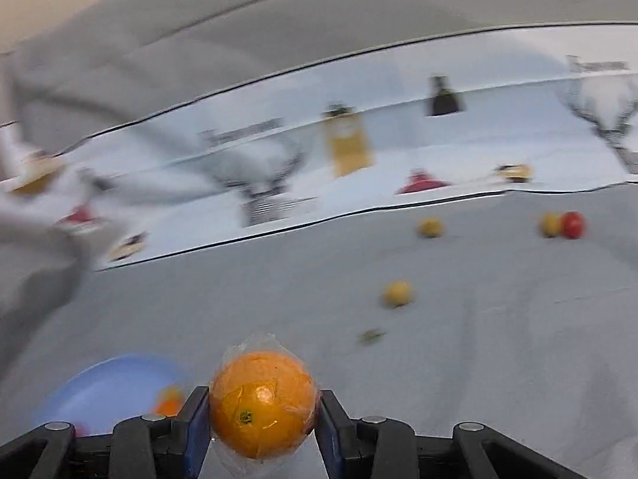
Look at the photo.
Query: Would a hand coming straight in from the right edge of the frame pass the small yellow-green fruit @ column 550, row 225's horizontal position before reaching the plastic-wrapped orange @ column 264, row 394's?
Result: yes
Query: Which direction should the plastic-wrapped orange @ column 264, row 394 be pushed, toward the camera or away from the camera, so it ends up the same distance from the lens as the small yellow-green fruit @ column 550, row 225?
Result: away from the camera
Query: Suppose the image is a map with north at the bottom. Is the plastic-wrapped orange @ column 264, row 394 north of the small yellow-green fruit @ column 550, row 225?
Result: yes
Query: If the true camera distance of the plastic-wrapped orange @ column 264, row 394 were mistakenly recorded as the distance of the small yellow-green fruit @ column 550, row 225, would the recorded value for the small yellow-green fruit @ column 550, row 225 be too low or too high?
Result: too low
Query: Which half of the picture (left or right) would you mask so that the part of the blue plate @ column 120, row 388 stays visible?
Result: right
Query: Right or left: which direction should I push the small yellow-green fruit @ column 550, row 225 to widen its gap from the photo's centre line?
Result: right
